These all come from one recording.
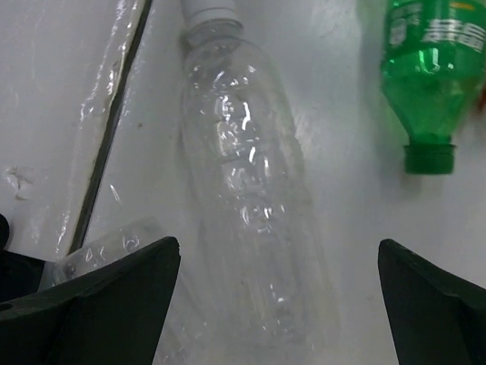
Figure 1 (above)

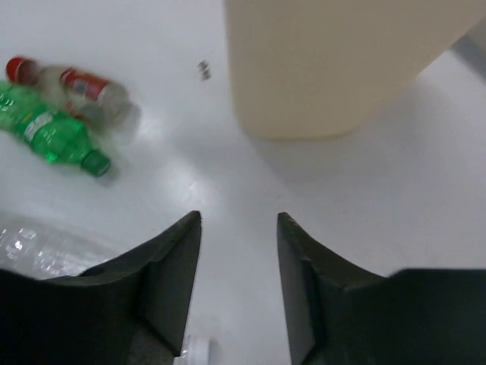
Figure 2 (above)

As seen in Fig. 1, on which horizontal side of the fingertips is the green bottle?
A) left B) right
B) right
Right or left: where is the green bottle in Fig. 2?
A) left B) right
A) left
